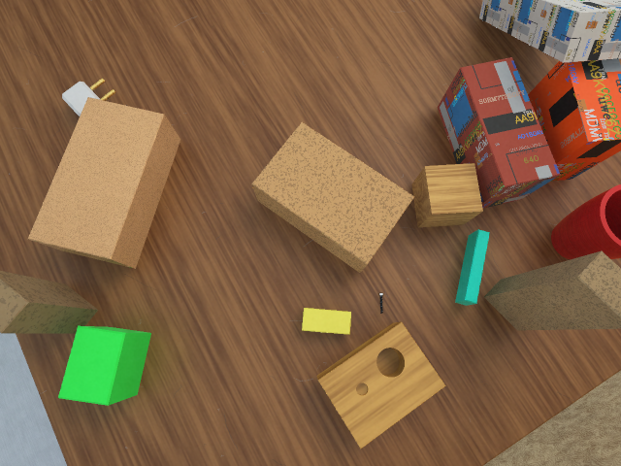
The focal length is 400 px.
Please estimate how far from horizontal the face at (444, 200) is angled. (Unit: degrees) 0
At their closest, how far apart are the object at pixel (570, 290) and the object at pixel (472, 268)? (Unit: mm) 15
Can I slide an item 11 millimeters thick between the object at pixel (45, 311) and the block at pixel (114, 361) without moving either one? yes
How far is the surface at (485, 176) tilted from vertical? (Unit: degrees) 0
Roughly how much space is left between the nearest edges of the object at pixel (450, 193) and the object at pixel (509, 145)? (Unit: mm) 6
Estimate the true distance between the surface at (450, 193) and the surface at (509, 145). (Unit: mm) 66
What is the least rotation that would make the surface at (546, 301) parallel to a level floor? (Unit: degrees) 90
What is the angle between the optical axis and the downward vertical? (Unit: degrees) 14
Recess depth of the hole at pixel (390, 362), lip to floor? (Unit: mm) 21
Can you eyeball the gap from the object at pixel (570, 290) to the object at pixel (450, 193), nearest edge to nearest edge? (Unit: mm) 65
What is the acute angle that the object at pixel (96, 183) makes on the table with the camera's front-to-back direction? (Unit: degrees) 11
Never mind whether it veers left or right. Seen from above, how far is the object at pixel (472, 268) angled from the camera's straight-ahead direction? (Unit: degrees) 14
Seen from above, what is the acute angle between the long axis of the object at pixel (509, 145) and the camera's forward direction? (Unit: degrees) 16
